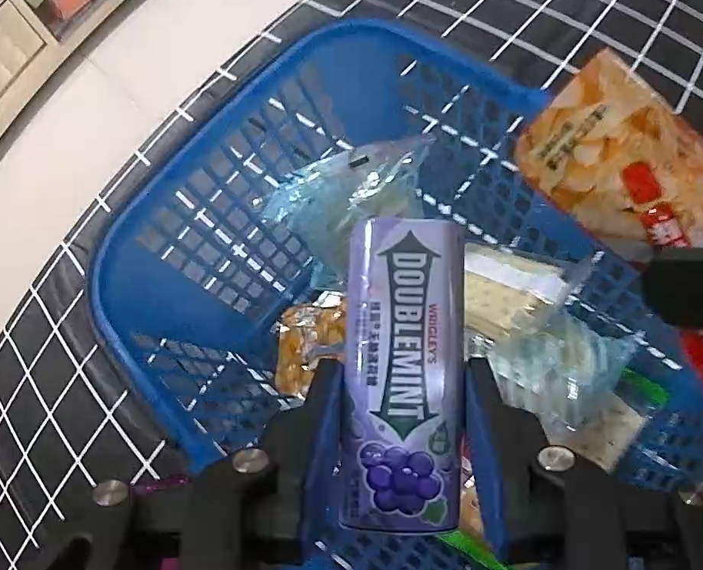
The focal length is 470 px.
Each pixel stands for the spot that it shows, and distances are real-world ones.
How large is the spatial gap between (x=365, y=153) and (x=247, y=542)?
0.615 ft

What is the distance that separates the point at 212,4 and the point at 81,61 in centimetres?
45.7

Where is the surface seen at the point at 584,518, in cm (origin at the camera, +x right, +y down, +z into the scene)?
(3.6, 3.8, 6.2)

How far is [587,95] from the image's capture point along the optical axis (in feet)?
0.29

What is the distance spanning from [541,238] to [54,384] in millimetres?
358

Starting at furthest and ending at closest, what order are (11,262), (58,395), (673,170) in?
1. (11,262)
2. (58,395)
3. (673,170)

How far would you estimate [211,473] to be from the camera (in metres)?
0.08

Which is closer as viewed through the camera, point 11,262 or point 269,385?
point 269,385

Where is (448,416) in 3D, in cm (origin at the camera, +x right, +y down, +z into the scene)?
(2.2, 3.2, 10.8)

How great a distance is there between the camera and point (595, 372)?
0.19m

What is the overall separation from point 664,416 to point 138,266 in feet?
0.91

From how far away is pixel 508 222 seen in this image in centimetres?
23.9

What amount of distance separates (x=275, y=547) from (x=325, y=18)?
1.320 ft

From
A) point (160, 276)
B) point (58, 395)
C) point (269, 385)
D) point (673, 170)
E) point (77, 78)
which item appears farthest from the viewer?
point (77, 78)

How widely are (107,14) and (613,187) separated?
155.6 cm

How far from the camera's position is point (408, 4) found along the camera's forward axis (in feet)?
1.15

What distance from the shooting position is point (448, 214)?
0.925 ft

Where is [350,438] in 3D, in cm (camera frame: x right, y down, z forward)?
(-0.1, 3.7, 11.0)

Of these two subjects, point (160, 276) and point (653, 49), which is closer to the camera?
point (160, 276)

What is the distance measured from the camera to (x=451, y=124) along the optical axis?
201mm

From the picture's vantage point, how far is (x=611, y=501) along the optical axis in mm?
64

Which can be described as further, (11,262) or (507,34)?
(11,262)

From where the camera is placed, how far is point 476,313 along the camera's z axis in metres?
0.21
